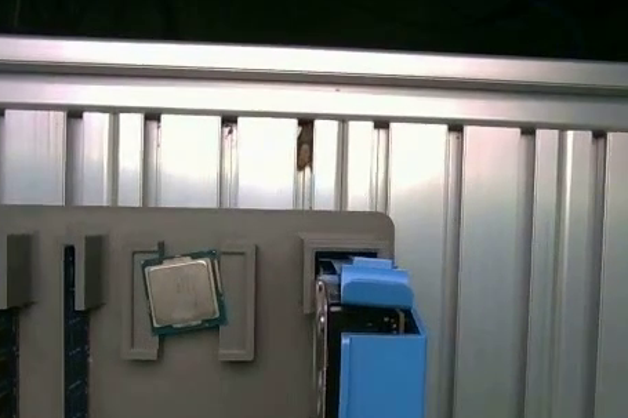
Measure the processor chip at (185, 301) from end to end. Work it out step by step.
True size ≈ 3.7 cm
Edge pixels: (178, 255), (190, 328)
Size in the image = √((190 − 178)² + (328 − 255)²) = 74 px
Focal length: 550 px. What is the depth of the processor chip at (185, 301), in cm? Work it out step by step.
Depth = focal length × true size ÷ size in the image = 550 × 3.7 ÷ 74 = 27.5 cm
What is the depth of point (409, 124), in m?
0.291
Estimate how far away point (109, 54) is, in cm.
28.0
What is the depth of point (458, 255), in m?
0.296
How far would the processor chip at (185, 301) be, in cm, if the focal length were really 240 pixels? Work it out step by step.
Depth = focal length × true size ÷ size in the image = 240 × 3.7 ÷ 74 = 12.0 cm
